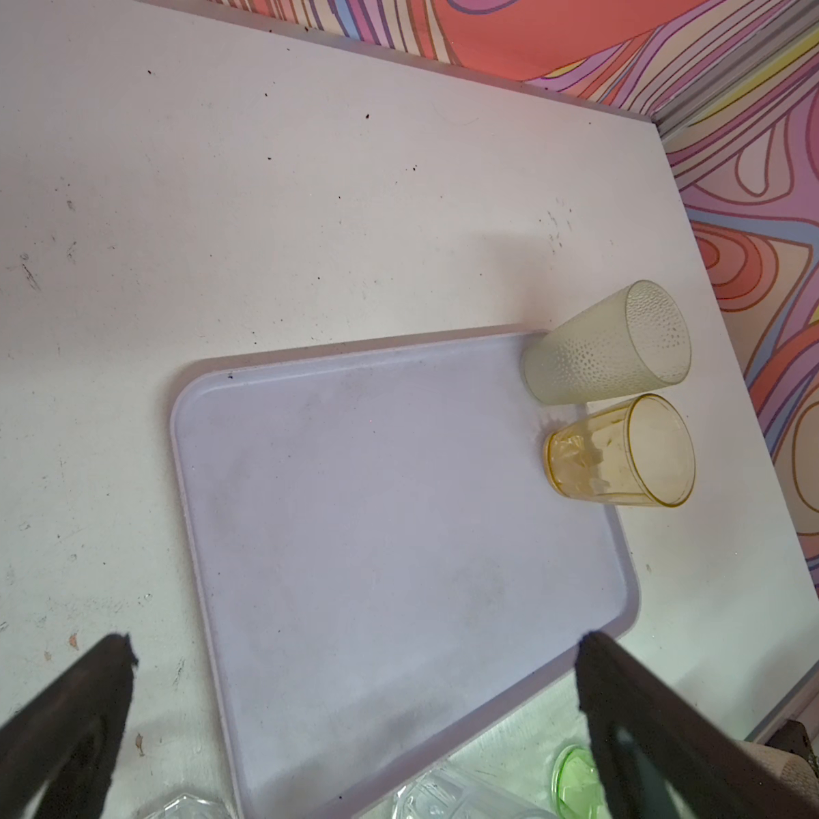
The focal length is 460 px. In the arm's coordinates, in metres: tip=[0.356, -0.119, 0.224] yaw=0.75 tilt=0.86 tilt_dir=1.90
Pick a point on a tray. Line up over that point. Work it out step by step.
Tray: at (407, 581)
Spot straight below the gripper: (196, 593)
Gap right in the image ~ 0.148 m
Gap up in the image ~ 0.002 m
Image right, in the arm's axes = (cos(yaw), sin(yaw)) = (cos(0.75), sin(0.75)) = (0.732, 0.682)
Image up, in the arm's axes = (-sin(yaw), cos(yaw)) = (-0.682, 0.732)
Move = gap right * image right + gap up * image up = 0.148 * (0.732, 0.682) + 0.002 * (-0.682, 0.732) = (0.107, 0.102) m
Target = tip + move = (0.356, -0.119) + (0.107, 0.102) = (0.463, -0.017) m
Distance to move = sqrt(0.107**2 + 0.102**2) = 0.148 m
Lined up before the move (within 0.02 m)? 0.148 >= 0.02, so no
